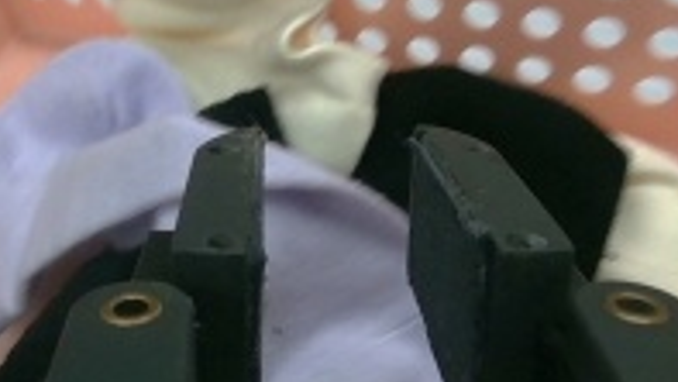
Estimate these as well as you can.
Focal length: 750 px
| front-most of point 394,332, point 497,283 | Point 497,283 |
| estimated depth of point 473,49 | 20.1 cm |
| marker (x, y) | No marker visible |
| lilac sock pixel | 311,311 |
